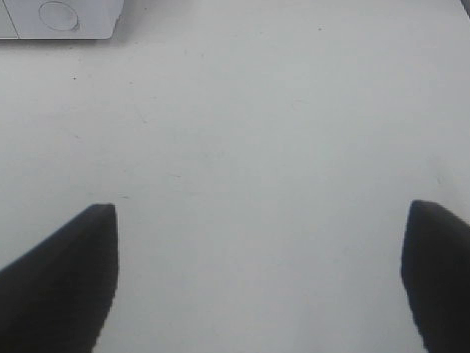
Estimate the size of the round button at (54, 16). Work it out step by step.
True size ≈ 3.5 cm
Endpoints: (40, 16), (77, 16)
Apparent size = 77 - 40 = 37 px
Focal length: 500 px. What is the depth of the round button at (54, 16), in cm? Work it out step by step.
Depth = focal length * true size / apparent size = 500 * 3.5 / 37 = 47.3 cm
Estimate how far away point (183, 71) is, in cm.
51.0
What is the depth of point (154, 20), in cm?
56.5
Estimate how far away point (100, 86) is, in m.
0.49
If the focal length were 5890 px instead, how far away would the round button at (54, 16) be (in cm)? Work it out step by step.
Depth = focal length * true size / apparent size = 5890 * 3.5 / 37 = 557.2 cm
